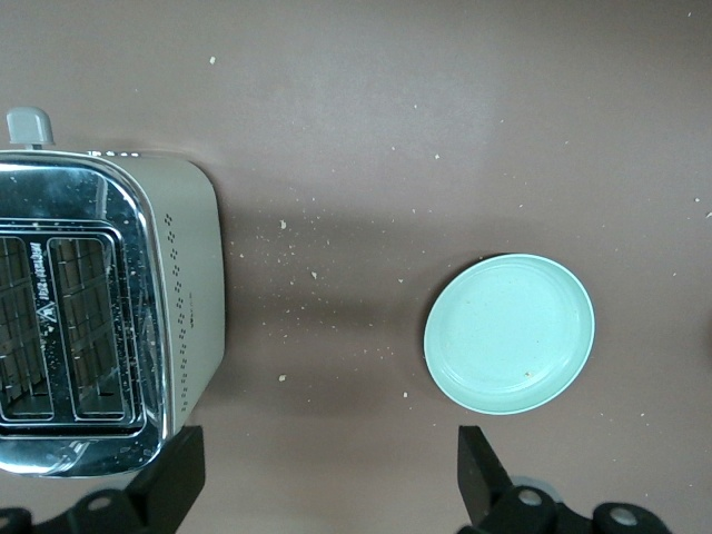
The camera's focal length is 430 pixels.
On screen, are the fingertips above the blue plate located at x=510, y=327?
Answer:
No
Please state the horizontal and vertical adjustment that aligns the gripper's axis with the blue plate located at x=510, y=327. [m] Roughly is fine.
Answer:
Right by 0.19 metres / down by 0.03 metres
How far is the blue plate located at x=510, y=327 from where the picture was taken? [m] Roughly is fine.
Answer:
0.51 metres
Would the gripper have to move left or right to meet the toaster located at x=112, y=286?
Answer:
Left
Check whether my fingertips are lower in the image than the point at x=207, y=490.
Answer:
No
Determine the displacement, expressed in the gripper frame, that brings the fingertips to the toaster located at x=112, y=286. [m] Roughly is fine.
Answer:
Left by 0.16 metres / up by 0.04 metres / forward by 0.13 metres
